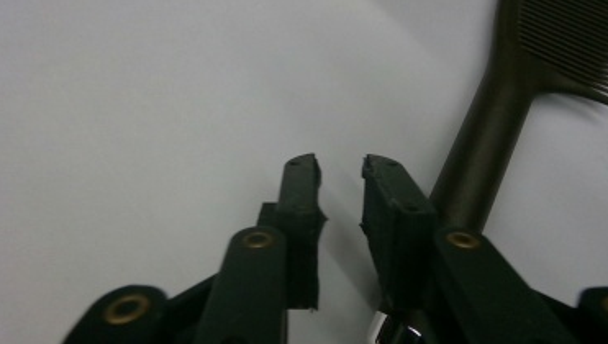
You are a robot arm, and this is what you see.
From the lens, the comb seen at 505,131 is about 12.1 centimetres away.
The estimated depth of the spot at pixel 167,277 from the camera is 12.4 centimetres.
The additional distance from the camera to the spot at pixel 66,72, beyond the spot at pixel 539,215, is 3.1 centimetres.
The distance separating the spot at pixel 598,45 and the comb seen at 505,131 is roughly 6.1 centimetres.
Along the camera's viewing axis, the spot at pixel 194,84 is 14.6 centimetres out.
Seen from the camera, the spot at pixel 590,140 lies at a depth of 12.8 centimetres.
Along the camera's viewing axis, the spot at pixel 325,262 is 12.2 centimetres out.
